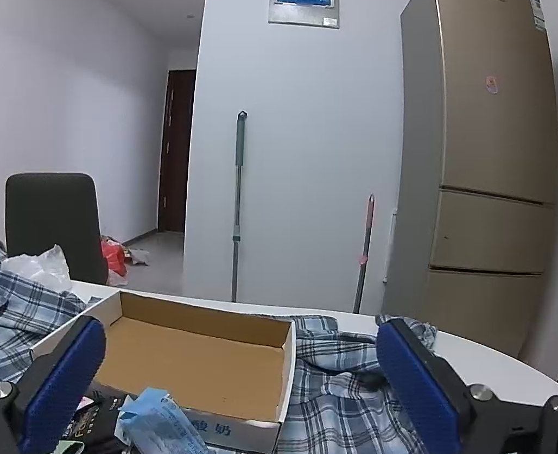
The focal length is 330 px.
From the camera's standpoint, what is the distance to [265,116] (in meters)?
1.413

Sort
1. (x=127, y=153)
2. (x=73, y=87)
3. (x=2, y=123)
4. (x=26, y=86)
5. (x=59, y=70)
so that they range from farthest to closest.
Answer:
(x=127, y=153) → (x=73, y=87) → (x=59, y=70) → (x=26, y=86) → (x=2, y=123)

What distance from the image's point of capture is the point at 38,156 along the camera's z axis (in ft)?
6.051

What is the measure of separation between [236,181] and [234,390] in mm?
1201

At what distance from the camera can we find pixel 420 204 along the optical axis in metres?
1.121

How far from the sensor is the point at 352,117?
139.1 cm

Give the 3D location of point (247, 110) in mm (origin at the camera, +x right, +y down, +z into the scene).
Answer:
(-133, -516, 1413)

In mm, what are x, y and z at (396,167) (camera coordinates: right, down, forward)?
(530, -261, 1414)

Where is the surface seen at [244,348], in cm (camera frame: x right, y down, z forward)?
(-4.0, 15.0, 39.1)

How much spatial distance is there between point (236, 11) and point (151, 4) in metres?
1.847

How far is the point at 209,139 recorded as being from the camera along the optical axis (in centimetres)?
143.8

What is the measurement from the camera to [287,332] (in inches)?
15.65

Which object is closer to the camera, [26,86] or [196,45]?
[26,86]

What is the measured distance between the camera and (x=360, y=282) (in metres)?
1.168

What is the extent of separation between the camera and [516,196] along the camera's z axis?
915mm

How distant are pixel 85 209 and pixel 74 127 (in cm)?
167.2

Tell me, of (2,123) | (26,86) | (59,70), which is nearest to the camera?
(2,123)

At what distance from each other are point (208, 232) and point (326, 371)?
3.936 feet

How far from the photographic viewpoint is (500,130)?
0.884 meters

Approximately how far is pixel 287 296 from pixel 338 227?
1.295 ft

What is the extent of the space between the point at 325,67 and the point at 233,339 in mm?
1312

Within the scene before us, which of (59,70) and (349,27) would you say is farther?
(59,70)

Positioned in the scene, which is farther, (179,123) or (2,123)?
(179,123)
